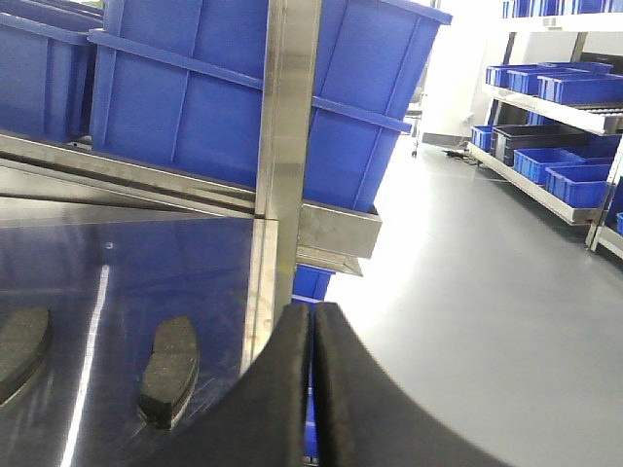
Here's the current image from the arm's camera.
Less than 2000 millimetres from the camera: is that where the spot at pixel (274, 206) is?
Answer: Yep
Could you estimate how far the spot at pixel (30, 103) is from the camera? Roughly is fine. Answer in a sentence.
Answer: Relative to the camera, the spot at pixel (30, 103) sits at a depth of 721 millimetres.
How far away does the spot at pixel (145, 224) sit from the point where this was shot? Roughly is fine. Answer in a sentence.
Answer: The depth of the spot at pixel (145, 224) is 605 millimetres.
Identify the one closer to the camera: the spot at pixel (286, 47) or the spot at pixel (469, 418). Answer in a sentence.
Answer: Between the spot at pixel (286, 47) and the spot at pixel (469, 418), the one closer to the camera is the spot at pixel (286, 47).
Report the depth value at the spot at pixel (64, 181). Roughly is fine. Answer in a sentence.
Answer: The spot at pixel (64, 181) has a depth from the camera of 650 millimetres.
